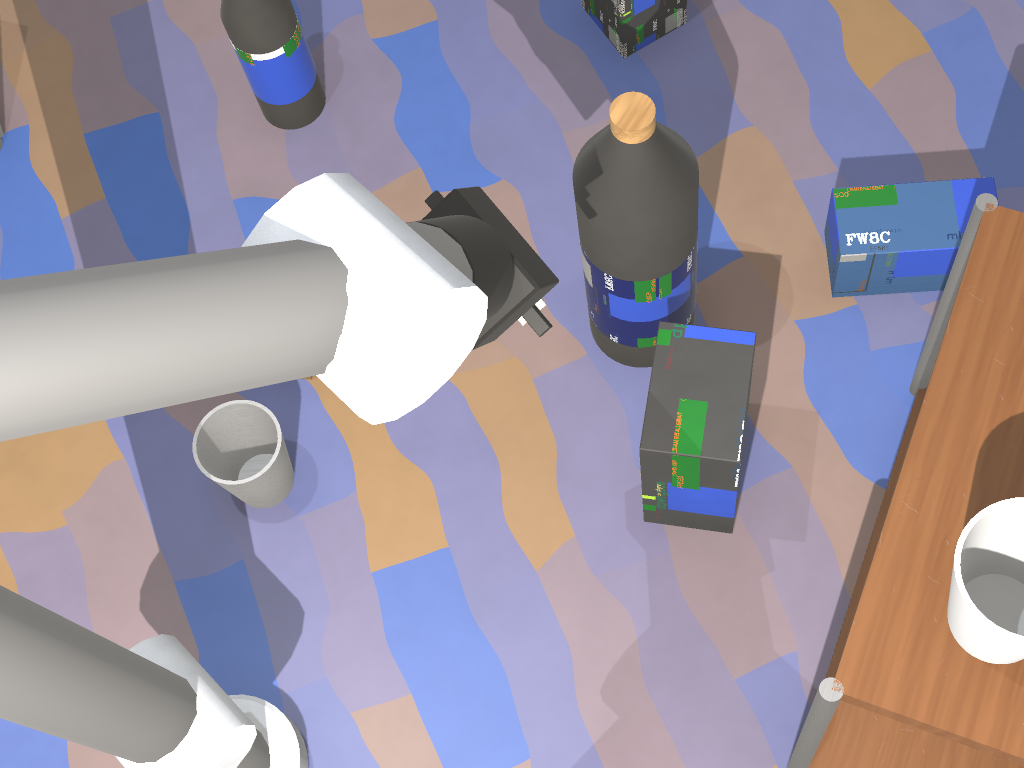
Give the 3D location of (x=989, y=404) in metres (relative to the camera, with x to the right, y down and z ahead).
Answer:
(0.282, 0.012, 0.897)

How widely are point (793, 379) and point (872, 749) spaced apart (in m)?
0.303

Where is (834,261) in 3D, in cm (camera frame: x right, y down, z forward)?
(26.2, -9.9, 123.2)

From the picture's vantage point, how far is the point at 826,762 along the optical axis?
109.7 cm

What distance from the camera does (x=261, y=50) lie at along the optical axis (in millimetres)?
1271

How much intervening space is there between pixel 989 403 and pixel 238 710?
19.91 inches

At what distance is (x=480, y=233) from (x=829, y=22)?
28.12 inches

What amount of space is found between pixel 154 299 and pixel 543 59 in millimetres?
864

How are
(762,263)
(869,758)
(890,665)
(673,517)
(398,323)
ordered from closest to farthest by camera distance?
(398,323), (890,665), (869,758), (673,517), (762,263)

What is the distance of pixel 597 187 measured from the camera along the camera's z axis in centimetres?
103.4

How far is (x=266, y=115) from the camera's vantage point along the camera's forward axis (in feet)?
4.512

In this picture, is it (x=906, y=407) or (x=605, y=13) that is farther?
(x=605, y=13)

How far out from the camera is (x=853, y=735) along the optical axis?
1102mm

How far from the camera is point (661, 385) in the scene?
1071 mm

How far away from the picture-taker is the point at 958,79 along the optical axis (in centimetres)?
133.3

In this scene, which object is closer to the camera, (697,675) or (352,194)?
(352,194)

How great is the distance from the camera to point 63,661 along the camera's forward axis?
2.519 ft
